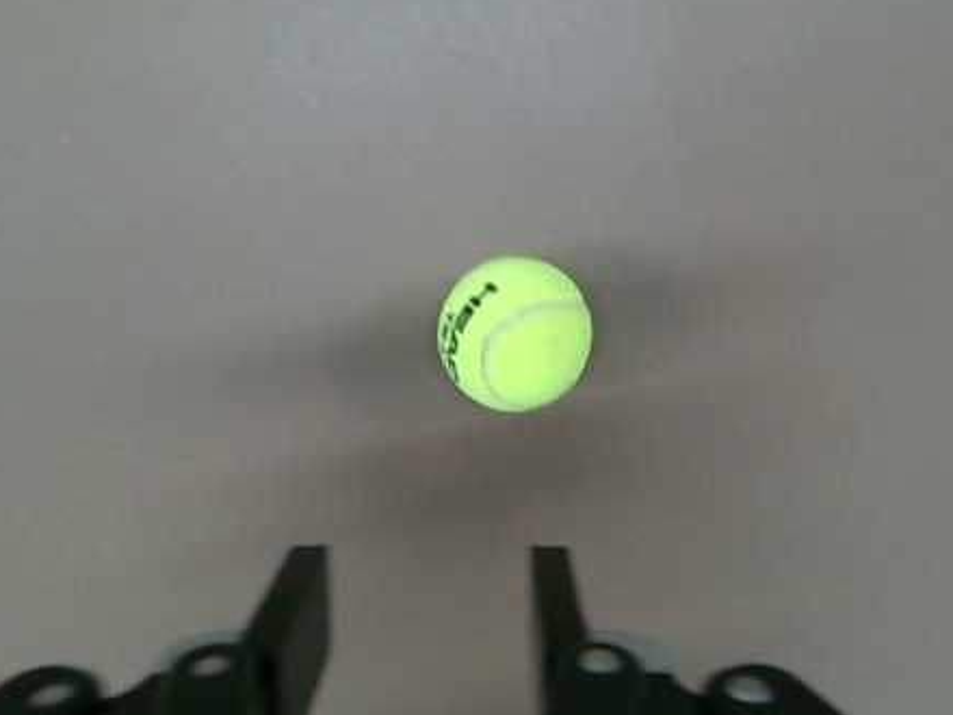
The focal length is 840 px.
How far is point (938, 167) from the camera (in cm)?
36.5
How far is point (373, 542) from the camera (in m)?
0.389
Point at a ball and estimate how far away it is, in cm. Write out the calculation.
Pixel: (512, 319)
Edge pixels: (438, 333), (592, 333)
Size in pixels = 592 - 438 = 154 px
True size ≈ 6.1 cm
Depth = focal length × true size / size in pixels = 840 × 6.1 / 154 = 33.3 cm
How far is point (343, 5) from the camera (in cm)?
35.0
